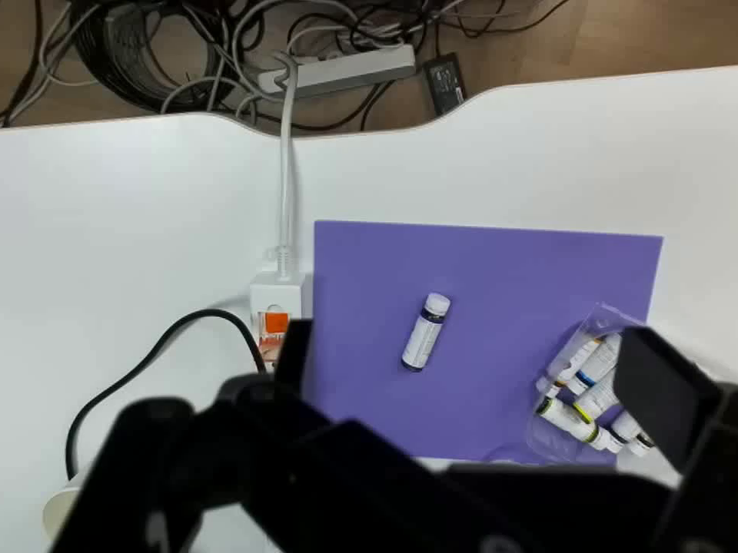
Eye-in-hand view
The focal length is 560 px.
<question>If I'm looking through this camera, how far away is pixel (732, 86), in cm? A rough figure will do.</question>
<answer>48cm</answer>
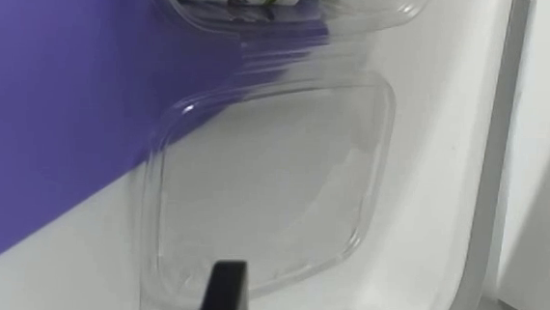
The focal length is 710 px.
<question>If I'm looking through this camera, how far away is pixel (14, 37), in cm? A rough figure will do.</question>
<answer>34cm</answer>
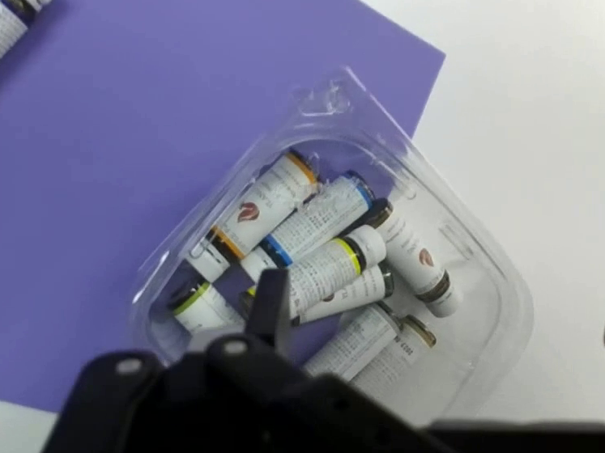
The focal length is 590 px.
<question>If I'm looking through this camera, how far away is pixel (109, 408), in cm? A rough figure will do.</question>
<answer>10cm</answer>
